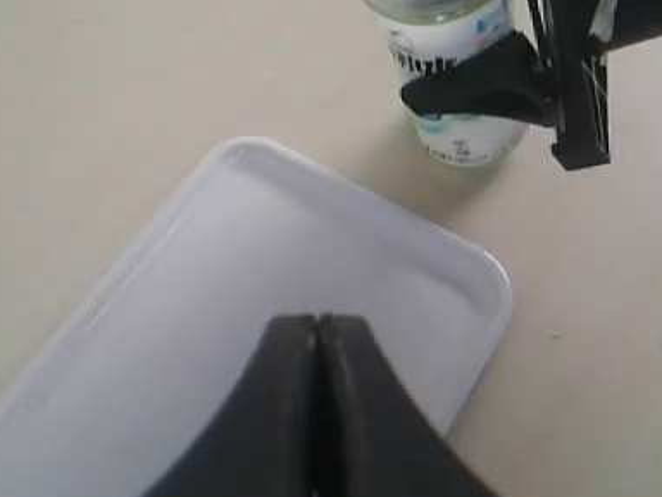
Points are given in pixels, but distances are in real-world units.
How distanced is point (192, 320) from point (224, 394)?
0.044 meters

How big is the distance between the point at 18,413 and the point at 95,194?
13.0 centimetres

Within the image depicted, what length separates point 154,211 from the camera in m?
0.490

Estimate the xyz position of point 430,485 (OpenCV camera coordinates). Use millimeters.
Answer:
(9, 21, 79)

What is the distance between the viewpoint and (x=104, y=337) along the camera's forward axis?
45.6 cm

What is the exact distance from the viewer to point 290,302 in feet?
1.501

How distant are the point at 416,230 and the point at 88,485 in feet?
0.683

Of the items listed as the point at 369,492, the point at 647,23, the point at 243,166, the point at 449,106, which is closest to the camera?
the point at 369,492

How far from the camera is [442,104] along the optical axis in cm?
38.6

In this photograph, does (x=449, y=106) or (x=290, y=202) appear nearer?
(x=449, y=106)

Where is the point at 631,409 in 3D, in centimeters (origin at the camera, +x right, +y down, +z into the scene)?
(14.3, 7.5, 42.0)

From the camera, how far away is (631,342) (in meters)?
0.435

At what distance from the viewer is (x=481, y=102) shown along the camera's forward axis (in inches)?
14.99

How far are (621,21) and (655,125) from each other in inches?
6.50

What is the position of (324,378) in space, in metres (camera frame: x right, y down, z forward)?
(-0.001, 0.015, 0.100)

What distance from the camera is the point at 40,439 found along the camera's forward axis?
43.4cm

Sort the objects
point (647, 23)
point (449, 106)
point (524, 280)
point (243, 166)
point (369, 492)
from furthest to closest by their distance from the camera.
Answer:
point (243, 166)
point (524, 280)
point (449, 106)
point (647, 23)
point (369, 492)

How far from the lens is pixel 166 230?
1.571 feet

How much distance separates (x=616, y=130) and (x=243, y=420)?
1.462 feet

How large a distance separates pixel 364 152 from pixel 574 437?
0.190m

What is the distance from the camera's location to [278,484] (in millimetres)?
79

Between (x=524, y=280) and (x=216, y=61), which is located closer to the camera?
(x=524, y=280)
